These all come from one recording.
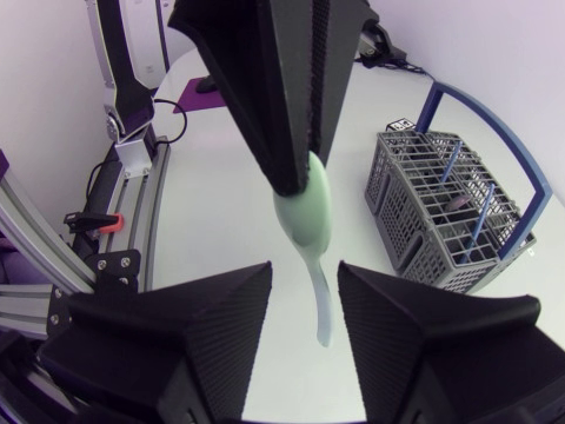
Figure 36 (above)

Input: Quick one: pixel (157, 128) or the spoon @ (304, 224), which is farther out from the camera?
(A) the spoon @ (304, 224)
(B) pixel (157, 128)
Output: B
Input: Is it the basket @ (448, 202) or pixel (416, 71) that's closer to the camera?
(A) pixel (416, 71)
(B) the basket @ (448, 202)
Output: B
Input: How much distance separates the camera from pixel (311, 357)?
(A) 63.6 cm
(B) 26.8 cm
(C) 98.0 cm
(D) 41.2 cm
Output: B
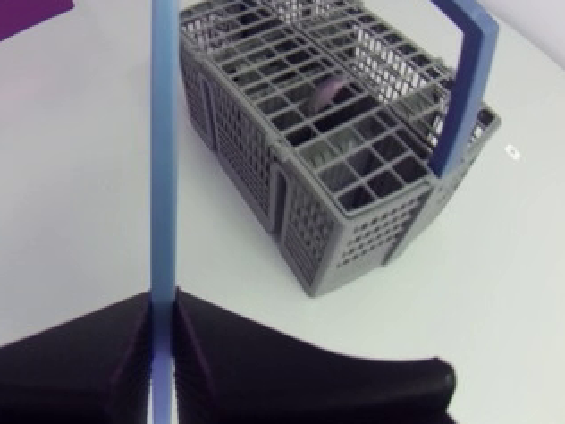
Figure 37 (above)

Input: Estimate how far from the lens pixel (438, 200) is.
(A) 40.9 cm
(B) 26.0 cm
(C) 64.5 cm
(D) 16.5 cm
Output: B
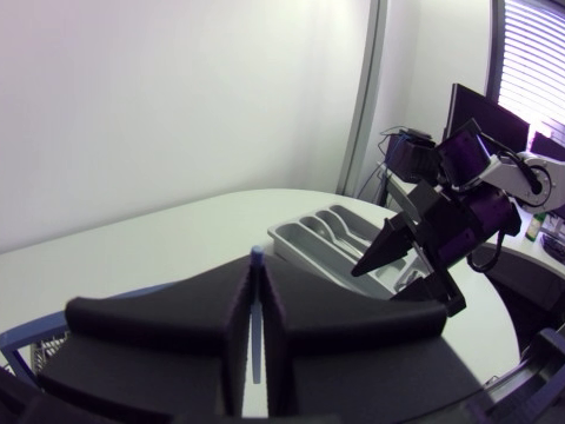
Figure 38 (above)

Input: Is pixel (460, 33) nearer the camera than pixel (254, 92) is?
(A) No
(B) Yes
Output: A
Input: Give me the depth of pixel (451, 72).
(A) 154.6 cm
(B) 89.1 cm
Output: A
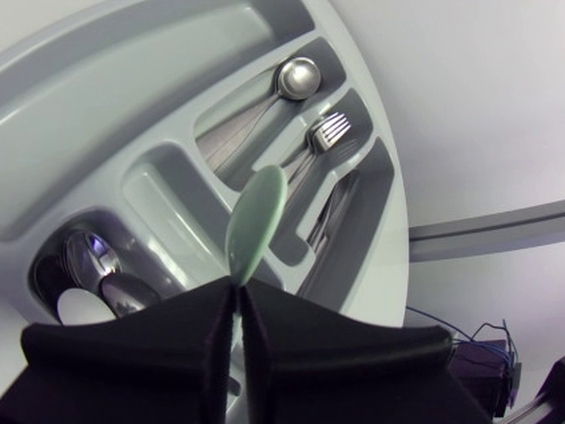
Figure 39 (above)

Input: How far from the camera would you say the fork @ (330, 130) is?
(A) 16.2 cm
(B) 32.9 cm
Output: B
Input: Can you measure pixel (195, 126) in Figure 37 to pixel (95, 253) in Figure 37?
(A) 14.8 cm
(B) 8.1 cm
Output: A
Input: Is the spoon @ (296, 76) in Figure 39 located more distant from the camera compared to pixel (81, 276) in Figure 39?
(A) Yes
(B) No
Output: A
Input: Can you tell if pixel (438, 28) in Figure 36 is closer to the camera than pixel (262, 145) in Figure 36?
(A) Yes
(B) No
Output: B
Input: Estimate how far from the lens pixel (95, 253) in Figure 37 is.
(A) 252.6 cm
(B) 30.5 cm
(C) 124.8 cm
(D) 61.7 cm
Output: B
